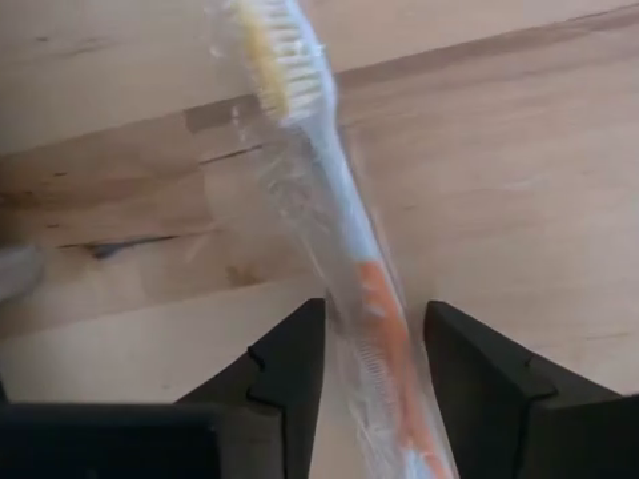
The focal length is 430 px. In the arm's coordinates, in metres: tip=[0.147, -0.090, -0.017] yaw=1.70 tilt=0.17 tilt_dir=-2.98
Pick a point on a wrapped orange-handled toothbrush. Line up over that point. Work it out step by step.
Wrapped orange-handled toothbrush: at (358, 288)
Where the gripper would land: (374, 318)
Gap right in the picture ≈ -0.004 m
Gap up in the picture ≈ 0.009 m
Picture right, in the arm's axes = (cos(yaw), sin(yaw)) = (cos(1.70), sin(1.70)) = (-0.129, 0.992)
Picture up, in the arm's axes = (-sin(yaw), cos(yaw)) = (-0.992, -0.129)
Move = gap right × picture right + gap up × picture up = -0.004 × (-0.129, 0.992) + 0.009 × (-0.992, -0.129) = (-0.008, -0.005) m
Target = tip + move = (0.147, -0.090) + (-0.008, -0.005) = (0.139, -0.095) m
Distance to move = √((-0.008)² + (-0.005)²) = 0.009 m
Lined up before moving (within 0.02 m)? 0.009 < 0.02, so yes
